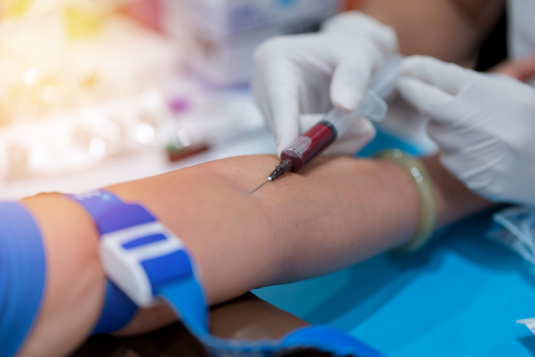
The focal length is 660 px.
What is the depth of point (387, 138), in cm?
62.1
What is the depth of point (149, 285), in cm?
33.0
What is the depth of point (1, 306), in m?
0.331
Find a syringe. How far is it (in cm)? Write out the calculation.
Position in the image: (338, 123)
Endpoints: (251, 193), (399, 61)
Span in pixels = sqrt((399 - 251)**2 + (193 - 61)**2) = 198 px
Physical span ~ 14.0 cm
Depth = focal length * physical span / span in pixels = 660 * 14.0 / 198 = 46.7 cm
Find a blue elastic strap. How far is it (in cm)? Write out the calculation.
Position in the image: (113, 294)
Endpoints: (95, 192), (117, 330)
Span in pixels = sqrt((117 - 95)**2 + (330 - 192)**2) = 140 px
Physical span ~ 7.7 cm
Depth = focal length * physical span / span in pixels = 660 * 7.7 / 140 = 36.3 cm
